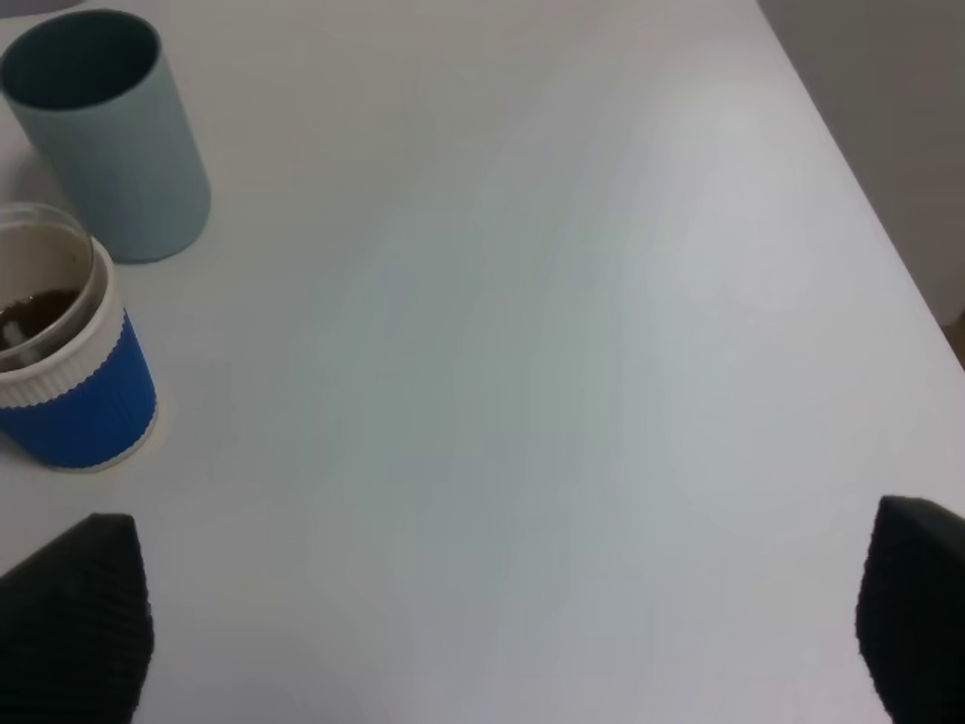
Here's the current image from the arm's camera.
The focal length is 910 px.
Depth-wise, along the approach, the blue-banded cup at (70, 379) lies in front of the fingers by 0.20 m.
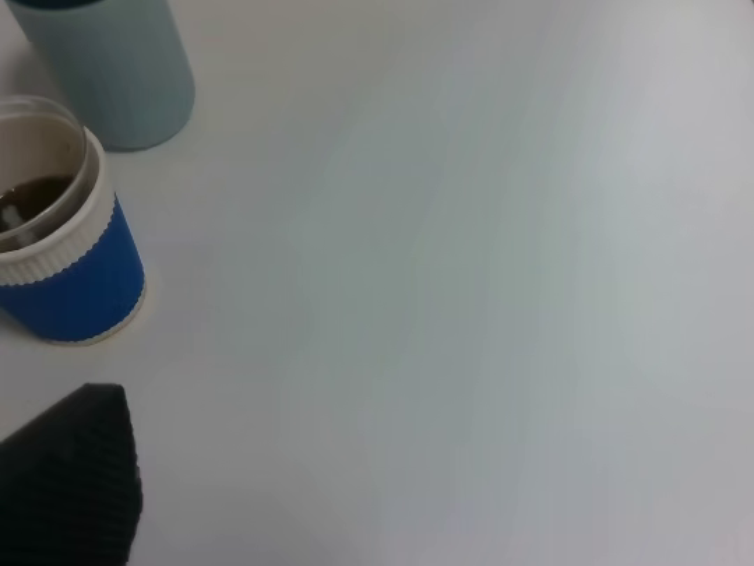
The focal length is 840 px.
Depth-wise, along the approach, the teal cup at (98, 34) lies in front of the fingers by 0.30 m.
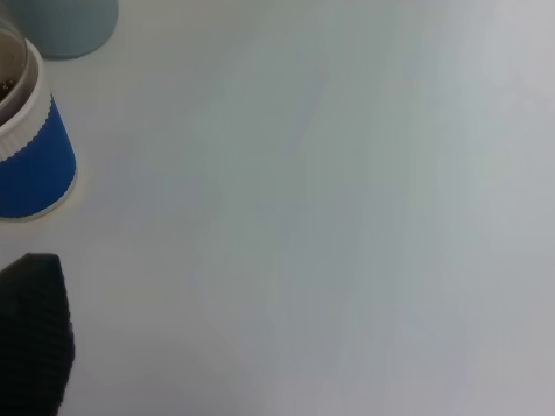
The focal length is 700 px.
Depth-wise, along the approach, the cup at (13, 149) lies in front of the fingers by 0.21 m.
